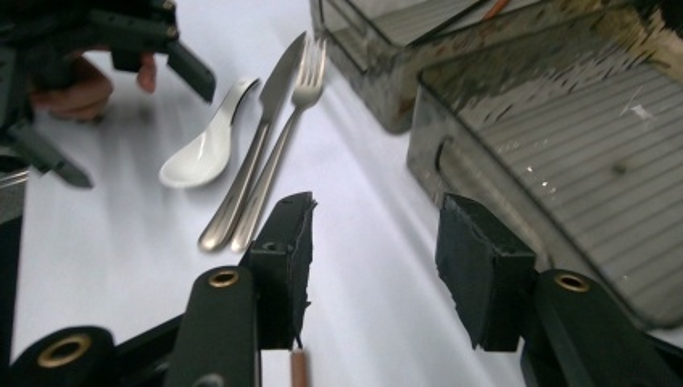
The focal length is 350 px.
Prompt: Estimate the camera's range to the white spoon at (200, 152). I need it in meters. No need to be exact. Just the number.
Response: 0.26

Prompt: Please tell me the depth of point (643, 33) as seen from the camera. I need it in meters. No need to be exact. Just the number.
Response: 0.26

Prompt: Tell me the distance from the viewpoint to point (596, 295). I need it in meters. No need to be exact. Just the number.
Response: 0.06

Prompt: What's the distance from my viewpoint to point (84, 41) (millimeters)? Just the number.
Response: 212

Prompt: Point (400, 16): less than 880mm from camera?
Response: Yes

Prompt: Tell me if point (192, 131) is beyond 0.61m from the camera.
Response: No

